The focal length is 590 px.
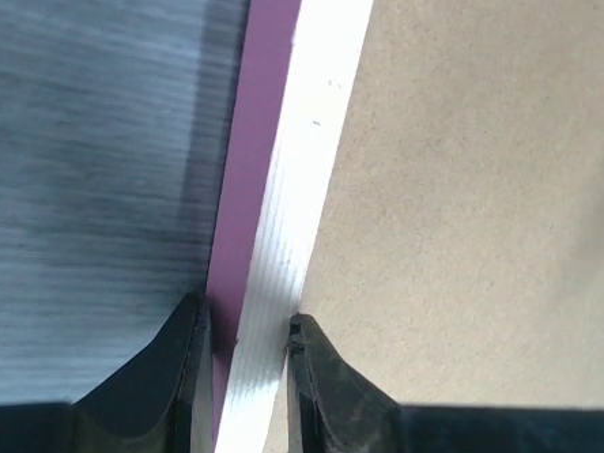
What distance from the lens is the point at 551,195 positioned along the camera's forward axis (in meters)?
0.193

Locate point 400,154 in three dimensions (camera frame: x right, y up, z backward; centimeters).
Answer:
(2.5, 1.9, -15.5)

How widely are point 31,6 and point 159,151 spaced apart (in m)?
0.037

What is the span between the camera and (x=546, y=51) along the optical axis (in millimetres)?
162

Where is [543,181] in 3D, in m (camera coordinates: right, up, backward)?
(0.075, 0.014, -0.188)

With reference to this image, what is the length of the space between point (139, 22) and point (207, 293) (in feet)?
0.219

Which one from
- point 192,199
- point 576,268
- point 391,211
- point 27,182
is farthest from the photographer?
point 576,268

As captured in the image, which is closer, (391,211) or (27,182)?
(27,182)

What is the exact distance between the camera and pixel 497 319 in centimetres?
21.4

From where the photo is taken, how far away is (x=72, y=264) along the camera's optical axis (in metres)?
0.128

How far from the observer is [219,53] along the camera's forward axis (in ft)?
0.403

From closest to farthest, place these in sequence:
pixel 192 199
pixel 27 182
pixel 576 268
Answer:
pixel 27 182, pixel 192 199, pixel 576 268

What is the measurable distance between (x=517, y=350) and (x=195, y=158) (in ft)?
0.524

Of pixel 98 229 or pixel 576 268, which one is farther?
pixel 576 268

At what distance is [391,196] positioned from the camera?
16.0 cm

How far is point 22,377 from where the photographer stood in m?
0.135

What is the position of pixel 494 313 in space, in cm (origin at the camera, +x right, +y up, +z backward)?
(6.8, -3.1, -21.1)

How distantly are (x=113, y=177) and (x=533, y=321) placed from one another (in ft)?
0.559

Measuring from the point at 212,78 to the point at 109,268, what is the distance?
0.049 m

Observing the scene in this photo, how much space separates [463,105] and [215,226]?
0.236ft

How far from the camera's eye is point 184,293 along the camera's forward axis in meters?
0.147

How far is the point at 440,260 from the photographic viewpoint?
0.183 metres

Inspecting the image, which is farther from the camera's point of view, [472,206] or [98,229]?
[472,206]
